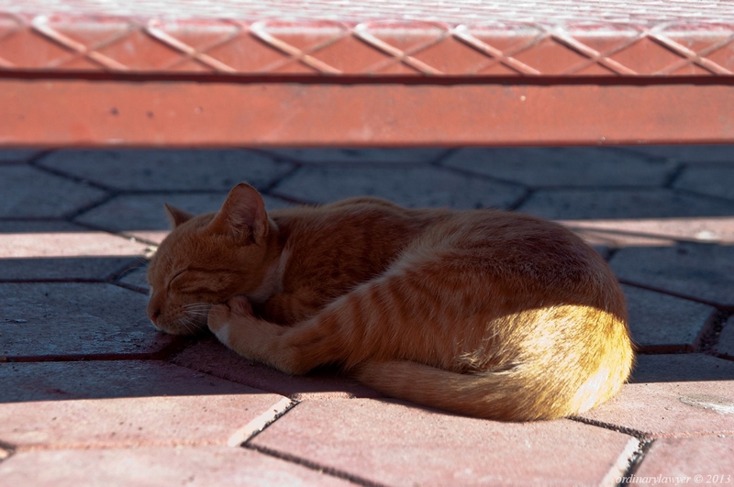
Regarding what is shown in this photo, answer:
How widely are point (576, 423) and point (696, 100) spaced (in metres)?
0.87

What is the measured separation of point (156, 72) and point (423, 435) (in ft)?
3.46

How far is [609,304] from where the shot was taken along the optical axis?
2107 mm

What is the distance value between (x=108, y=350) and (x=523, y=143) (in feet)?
4.49

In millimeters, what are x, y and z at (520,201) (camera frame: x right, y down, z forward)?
(808, -222, 4012)

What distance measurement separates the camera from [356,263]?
8.14 ft

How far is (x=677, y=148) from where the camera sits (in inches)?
209

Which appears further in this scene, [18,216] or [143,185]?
[143,185]

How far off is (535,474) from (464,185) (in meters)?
2.66

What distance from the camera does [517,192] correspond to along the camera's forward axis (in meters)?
4.17

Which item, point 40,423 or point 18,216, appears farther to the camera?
point 18,216

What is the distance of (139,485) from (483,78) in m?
1.10

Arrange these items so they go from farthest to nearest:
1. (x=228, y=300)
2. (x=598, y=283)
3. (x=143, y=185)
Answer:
(x=143, y=185) > (x=228, y=300) > (x=598, y=283)

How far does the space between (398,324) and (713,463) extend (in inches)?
33.9

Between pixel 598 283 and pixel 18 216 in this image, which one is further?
pixel 18 216

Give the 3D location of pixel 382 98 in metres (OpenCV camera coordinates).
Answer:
(0.03, -0.29, 1.52)

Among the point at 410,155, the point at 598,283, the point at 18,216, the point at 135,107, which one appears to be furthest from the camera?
the point at 410,155

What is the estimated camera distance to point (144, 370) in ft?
7.09

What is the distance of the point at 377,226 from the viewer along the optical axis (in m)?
2.58

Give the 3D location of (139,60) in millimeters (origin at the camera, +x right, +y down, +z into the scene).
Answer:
(-411, -330, 1375)

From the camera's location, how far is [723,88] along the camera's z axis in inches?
64.5

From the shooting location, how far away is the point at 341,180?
428 cm

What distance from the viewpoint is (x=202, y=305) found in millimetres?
2496
